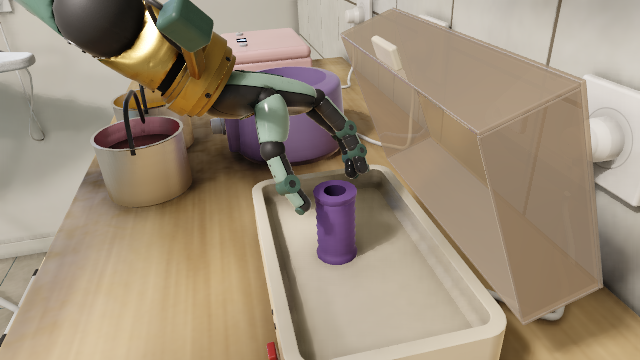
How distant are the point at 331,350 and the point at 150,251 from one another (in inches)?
10.13

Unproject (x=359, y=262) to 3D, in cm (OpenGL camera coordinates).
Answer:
(3.4, -7.0, -38.6)

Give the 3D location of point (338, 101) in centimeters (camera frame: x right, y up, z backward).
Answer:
(2.6, 11.1, -64.0)

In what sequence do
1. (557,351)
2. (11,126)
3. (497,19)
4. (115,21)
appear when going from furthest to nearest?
(11,126) → (497,19) → (557,351) → (115,21)

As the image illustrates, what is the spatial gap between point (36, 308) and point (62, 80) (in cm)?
148.3

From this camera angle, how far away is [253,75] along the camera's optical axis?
0.336m

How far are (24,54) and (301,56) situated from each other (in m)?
0.903

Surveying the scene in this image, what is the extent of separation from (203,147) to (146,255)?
10.53 inches

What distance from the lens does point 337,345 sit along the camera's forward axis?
310 mm

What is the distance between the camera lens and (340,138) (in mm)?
390

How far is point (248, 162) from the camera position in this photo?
65.4 cm

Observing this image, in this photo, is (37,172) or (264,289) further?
(37,172)

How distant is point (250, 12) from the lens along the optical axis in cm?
167.7

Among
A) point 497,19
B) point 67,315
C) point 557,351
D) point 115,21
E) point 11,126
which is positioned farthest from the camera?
point 11,126

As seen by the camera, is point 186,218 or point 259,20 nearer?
point 186,218

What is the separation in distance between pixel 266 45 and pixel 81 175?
1.298 metres

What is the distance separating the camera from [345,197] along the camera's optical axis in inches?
14.12

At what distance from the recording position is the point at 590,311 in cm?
37.9

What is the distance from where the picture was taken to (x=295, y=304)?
0.346 m

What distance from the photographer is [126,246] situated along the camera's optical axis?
48.9 centimetres

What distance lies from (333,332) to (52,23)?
0.281 metres

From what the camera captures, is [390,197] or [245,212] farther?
[245,212]

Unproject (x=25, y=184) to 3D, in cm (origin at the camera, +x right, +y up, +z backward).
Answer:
(-116.2, -1.8, -178.8)
